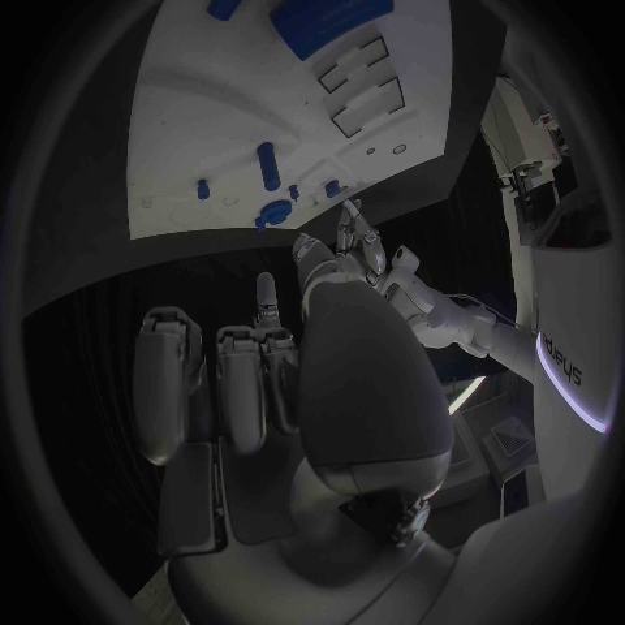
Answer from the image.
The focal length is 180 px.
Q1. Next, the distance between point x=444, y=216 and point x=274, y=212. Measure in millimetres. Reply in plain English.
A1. It comes to 1366 mm.

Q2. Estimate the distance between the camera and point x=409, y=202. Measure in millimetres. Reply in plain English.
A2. Close to 503 mm.

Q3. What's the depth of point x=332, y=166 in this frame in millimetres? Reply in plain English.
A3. Point x=332, y=166 sits about 223 mm away.

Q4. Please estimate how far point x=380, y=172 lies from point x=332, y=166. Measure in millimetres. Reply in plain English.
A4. Best guess: 113 mm.

